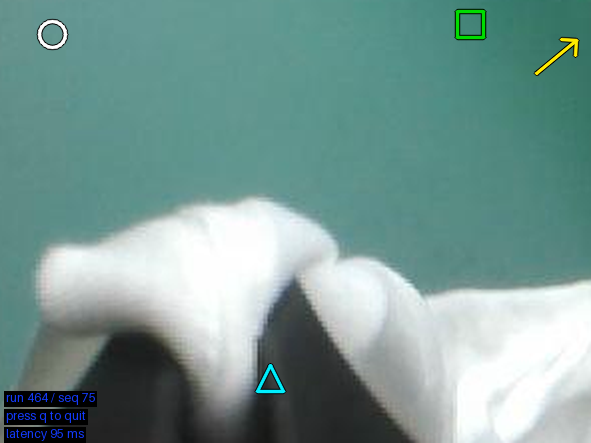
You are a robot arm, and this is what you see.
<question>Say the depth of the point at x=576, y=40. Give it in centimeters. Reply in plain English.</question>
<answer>84.0cm or so.</answer>
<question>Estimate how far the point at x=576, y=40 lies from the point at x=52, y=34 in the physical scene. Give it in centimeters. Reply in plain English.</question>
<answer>It's about 45.3cm.</answer>
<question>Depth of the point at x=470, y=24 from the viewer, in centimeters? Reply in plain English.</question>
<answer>79.3cm from the camera.</answer>
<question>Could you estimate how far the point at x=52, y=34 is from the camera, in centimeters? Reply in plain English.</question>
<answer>Looks like 61.1cm.</answer>
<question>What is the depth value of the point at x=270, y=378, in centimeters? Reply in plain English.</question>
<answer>About 9.4cm from the camera.</answer>
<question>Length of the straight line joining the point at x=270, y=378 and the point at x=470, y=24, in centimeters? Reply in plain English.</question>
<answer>Around 73.4cm.</answer>
